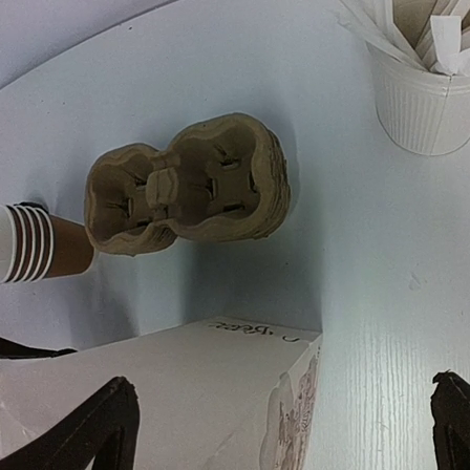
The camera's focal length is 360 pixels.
Tell me the gap between the fingertips and the brown pulp cup carrier located at [215, 187]. Measure in cm. No need to be exact. Say it as you would aloud.
twenty-seven centimetres
